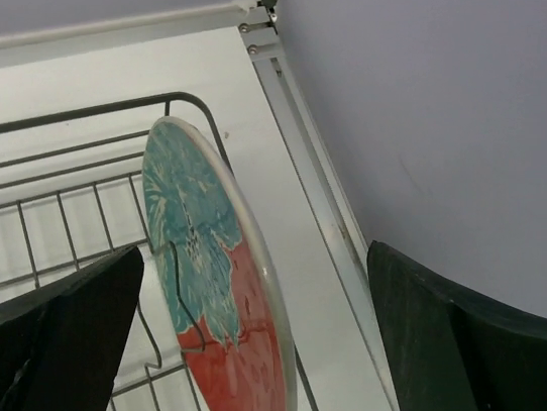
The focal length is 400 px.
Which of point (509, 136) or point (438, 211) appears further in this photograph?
point (438, 211)

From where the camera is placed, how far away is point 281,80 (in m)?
0.47

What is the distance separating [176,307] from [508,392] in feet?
0.98

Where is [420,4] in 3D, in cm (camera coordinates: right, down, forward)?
(10.6, -14.6, 28.7)

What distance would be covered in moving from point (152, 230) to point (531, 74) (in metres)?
0.29

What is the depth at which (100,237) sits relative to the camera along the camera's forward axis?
13.98 inches

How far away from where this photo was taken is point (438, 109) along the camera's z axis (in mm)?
302

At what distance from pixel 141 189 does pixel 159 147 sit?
0.13m

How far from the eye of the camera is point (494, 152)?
27.0 centimetres

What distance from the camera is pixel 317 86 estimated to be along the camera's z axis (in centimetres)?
44.3

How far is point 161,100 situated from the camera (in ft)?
0.95

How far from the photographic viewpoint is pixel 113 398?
325 millimetres

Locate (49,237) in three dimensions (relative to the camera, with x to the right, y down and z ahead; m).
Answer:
(-0.195, 0.028, 0.343)

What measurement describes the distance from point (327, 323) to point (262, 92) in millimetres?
254

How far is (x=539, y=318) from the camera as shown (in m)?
0.08

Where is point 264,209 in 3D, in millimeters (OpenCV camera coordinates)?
(-9, 4, 405)

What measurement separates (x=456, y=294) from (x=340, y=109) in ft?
1.13

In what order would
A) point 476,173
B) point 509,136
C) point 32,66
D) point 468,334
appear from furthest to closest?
point 32,66 → point 476,173 → point 509,136 → point 468,334

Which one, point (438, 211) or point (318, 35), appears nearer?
point (438, 211)

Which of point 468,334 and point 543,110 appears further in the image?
point 543,110

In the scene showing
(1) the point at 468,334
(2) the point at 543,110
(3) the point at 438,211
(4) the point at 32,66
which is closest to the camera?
(1) the point at 468,334

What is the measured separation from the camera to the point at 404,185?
1.192ft

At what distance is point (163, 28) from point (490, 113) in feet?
1.11
